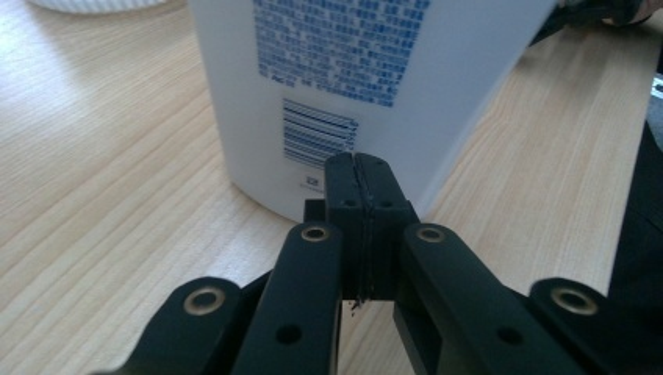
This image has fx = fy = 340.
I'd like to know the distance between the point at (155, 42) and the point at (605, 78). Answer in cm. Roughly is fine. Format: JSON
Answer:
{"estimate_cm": 31}
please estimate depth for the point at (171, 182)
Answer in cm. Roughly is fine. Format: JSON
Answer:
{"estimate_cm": 16}
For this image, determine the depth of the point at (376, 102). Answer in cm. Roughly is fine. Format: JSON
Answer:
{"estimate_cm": 11}
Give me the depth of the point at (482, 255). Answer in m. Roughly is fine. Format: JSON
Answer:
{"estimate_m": 0.16}
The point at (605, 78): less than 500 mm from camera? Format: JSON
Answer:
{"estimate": true}
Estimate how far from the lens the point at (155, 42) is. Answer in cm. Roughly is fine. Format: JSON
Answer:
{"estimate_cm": 21}
